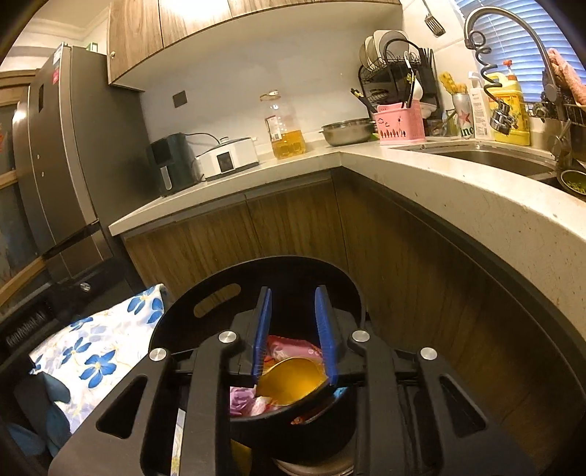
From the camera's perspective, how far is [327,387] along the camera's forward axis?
12.7cm

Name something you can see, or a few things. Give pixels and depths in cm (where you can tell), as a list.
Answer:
- fridge [62, 153]
- gold bowl [289, 381]: 21.6 cm
- L-shaped counter [458, 190]: 15.9 cm

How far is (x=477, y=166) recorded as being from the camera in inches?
7.57

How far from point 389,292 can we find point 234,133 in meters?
1.108

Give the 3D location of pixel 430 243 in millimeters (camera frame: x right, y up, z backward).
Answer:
(205, -5, -291)

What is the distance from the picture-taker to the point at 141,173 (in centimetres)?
104.3

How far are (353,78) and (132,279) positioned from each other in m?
1.565

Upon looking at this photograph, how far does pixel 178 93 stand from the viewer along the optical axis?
3.394ft

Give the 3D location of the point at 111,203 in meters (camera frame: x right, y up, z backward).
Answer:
(-0.822, 0.167, -0.791)

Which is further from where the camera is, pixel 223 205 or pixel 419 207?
pixel 223 205

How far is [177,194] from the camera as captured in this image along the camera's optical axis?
85.8cm

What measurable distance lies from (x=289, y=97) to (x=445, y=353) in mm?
1289

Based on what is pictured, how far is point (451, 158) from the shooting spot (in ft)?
0.848

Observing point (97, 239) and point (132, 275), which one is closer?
point (97, 239)

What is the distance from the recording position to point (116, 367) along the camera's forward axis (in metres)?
0.243

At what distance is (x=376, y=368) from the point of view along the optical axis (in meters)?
0.059

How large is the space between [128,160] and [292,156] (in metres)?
0.878

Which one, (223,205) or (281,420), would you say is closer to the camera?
(281,420)
